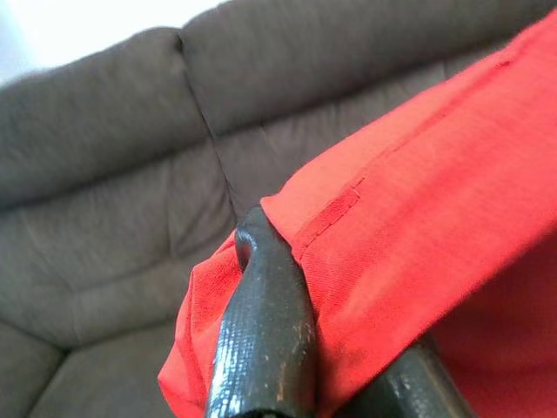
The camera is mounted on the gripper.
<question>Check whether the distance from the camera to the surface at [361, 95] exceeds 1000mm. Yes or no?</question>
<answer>no</answer>
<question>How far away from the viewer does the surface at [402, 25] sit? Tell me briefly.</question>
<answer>It's about 525mm away.</answer>
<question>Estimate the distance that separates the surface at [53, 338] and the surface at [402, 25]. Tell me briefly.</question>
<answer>872mm</answer>
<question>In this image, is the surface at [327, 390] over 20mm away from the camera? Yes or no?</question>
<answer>yes</answer>
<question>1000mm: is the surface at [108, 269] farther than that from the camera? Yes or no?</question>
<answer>no</answer>
